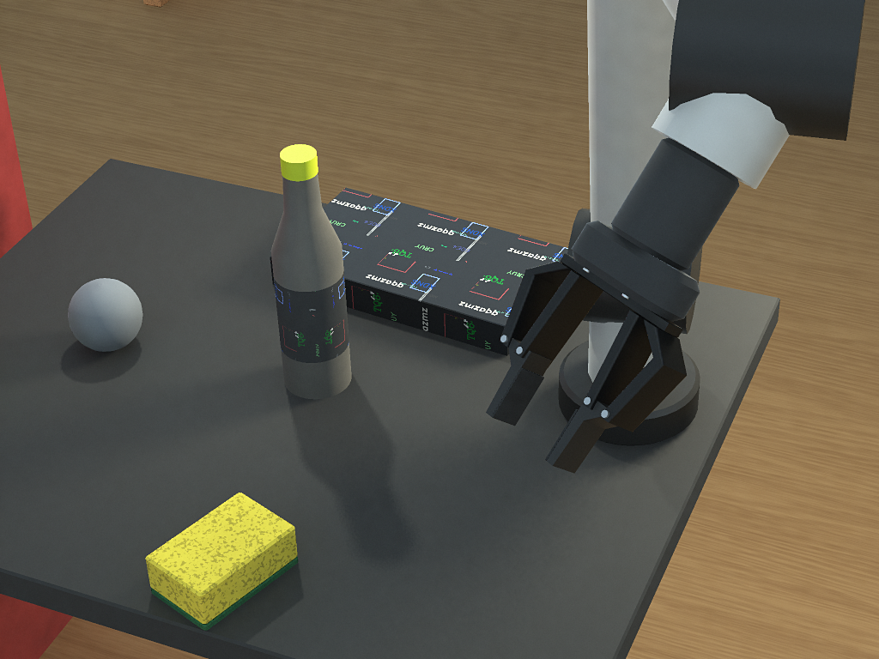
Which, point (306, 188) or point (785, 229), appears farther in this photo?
point (785, 229)

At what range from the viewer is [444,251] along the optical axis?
164.3cm

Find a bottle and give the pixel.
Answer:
[309,284]

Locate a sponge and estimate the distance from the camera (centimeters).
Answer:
(222, 560), 130.6 centimeters

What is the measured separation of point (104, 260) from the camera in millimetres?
1707

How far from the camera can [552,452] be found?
0.997 m

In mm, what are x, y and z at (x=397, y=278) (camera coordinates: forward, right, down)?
(1609, -39, -47)

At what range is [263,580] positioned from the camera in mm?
1330

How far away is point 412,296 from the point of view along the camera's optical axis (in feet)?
5.201

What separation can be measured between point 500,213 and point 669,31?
182.0 cm

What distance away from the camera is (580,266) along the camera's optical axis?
1.025m

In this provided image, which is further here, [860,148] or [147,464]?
[860,148]

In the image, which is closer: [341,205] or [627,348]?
[627,348]

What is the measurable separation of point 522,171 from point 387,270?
5.095ft

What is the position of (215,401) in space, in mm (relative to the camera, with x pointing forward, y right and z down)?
(1523, -197, 63)

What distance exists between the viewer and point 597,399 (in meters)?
0.986

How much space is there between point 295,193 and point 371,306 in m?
0.226

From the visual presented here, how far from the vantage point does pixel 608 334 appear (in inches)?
56.14

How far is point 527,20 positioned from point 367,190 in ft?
2.390
